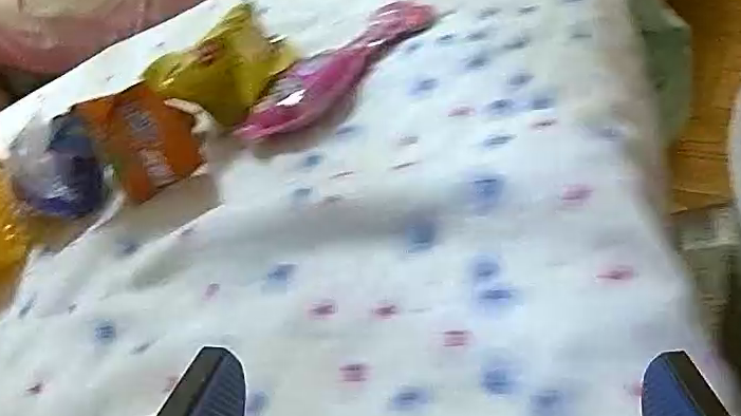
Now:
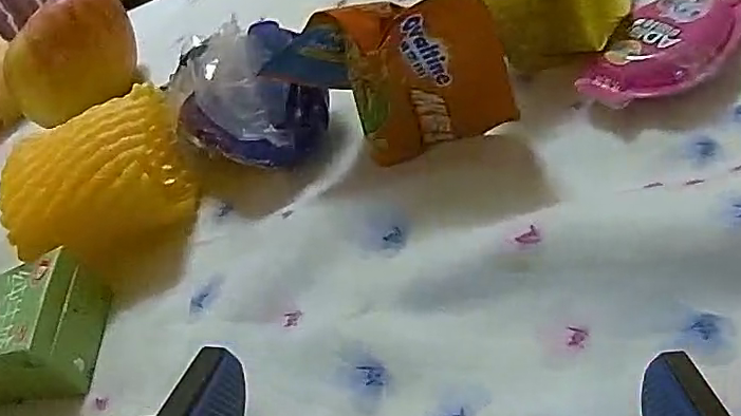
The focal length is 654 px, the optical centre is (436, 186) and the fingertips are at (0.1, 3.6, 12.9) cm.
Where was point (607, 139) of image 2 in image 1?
[255, 165]
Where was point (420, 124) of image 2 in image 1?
[148, 173]
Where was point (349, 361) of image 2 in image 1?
[98, 326]
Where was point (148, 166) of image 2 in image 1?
out of view
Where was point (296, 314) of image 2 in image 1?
[74, 305]
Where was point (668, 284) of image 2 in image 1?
[263, 249]
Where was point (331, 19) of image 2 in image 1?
[80, 108]
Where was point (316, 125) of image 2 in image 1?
[96, 183]
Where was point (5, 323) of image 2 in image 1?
out of view
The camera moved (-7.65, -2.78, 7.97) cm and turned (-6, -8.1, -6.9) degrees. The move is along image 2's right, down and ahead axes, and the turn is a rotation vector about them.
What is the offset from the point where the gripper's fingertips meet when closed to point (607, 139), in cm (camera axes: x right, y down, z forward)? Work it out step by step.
Same point in image 1: (255, 165)
Lens distortion: small
Corrected for the turn = (255, 165) rotated by (6, 8.1, 6.9) degrees = (358, 82)
Disparity in x = 358 − 607 = -249 px
Pixels from centre = 358 − 436 = -78 px
Depth = (focal length × move right − pixels from centre × move ahead) / disparity = (654 × (-7.65) − (-78) × 7.97) / (-249) = (-5003.1 − (-621.66)) / (-249) = -4381.44 / (-249) = 17.6 cm
Right of the camera = (x − centre x) × depth / focal length = (607 − 436) × 17.6 / 654 = 4.6 cm
Down from the camera = (y − centre y) × depth / focal length = (139 − 186) × 17.6 / 654 = -1.3 cm
Offset = (right, down, depth) − fingertips = (4.6, -1.3, 17.6) − (0.1, 3.6, 12.9) = (4.5, -4.9, 4.7) cm
Between the fingers? no
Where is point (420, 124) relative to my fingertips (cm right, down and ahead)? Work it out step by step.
Same point in image 1: (148, 173)
Lens distortion: too large to triangulate
Depth by eye ≈ 19.0 cm
Right of the camera = (x − centre x) × depth / focal length = (420 − 436) × 19.0 / 654 = -0.5 cm
Down from the camera = (y − centre y) × depth / focal length = (124 − 186) × 19.0 / 654 = -1.8 cm
Offset = (right, down, depth) − fingertips = (-0.5, -1.8, 19.0) − (0.1, 3.6, 12.9) = (-0.6, -5.4, 6.1) cm
Between the fingers? no
